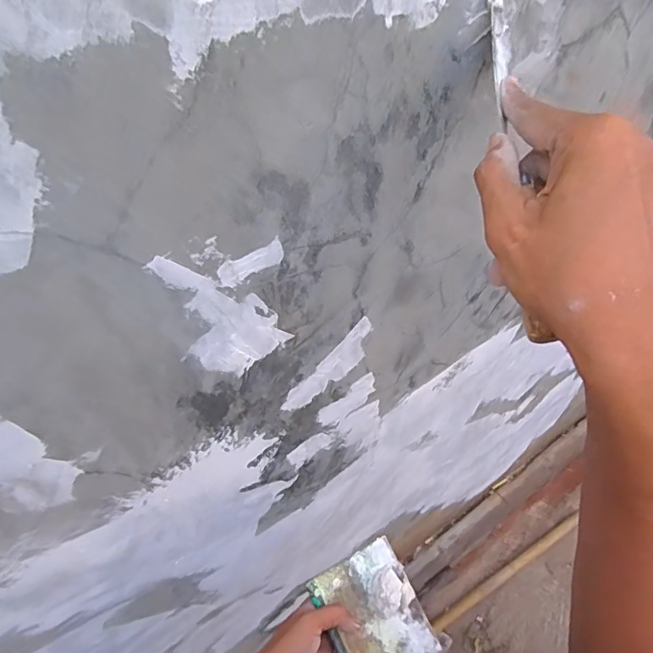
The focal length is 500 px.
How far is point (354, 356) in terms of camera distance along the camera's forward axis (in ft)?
1.374

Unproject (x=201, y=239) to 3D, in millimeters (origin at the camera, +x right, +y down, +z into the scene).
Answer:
(-60, -41, 254)

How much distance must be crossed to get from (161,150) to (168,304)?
0.268 ft

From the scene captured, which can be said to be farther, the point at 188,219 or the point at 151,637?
the point at 151,637

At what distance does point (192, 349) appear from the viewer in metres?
0.302

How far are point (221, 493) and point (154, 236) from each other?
0.915 ft

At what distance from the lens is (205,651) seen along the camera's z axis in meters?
0.765

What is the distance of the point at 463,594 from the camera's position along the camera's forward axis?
127.4 cm

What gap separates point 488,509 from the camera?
52.79 inches

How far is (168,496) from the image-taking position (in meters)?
0.395

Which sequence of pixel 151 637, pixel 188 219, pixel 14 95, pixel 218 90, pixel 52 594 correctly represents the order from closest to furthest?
pixel 14 95 < pixel 218 90 < pixel 188 219 < pixel 52 594 < pixel 151 637

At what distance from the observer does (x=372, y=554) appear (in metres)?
0.472

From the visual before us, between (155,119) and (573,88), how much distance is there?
28.6cm

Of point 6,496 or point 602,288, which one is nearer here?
point 602,288

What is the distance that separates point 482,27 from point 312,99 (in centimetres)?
10.4

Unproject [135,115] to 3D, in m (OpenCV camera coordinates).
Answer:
(-0.070, -0.077, 0.201)

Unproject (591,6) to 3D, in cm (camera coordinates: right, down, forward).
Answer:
(15.9, -19.0, 30.7)

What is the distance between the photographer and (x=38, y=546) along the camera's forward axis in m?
0.340

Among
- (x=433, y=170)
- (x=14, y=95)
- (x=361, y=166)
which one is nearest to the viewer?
(x=14, y=95)

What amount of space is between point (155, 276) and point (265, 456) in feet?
0.782

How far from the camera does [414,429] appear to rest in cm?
63.8

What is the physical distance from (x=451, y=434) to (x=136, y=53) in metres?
0.683

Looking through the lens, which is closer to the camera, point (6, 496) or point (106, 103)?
point (106, 103)
